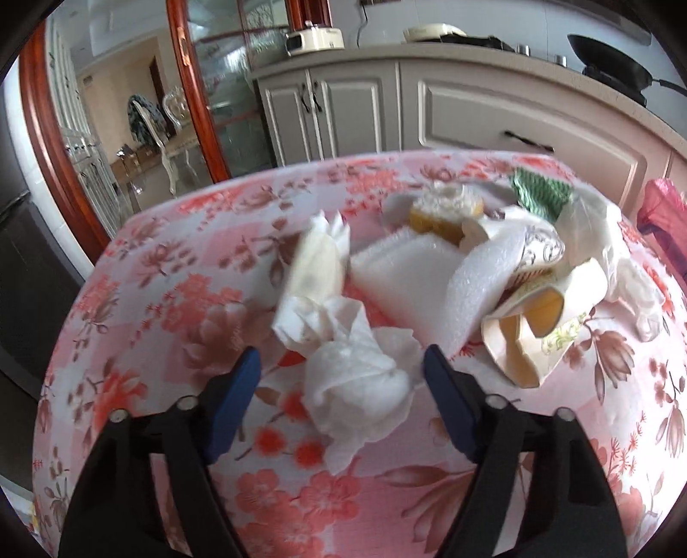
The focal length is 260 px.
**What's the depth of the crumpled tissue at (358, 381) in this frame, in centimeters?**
Roughly 9.4 cm from the viewpoint.

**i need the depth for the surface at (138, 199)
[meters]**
I'd estimate 2.261 m.

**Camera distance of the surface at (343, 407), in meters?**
About 0.096 m from the camera.

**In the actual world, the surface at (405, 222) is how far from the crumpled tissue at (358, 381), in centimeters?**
I get 16.7 cm.

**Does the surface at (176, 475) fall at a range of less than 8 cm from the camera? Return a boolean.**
True

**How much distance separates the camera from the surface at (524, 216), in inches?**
About 5.3 in.

